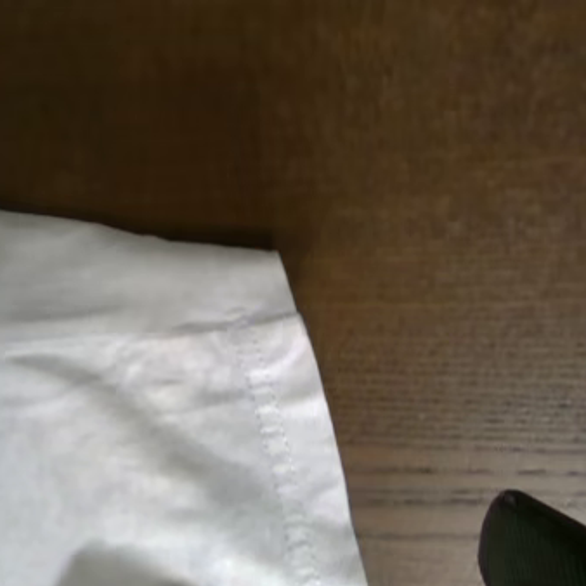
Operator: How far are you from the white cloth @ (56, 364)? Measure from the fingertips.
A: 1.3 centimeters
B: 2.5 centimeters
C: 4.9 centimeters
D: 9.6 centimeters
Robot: D
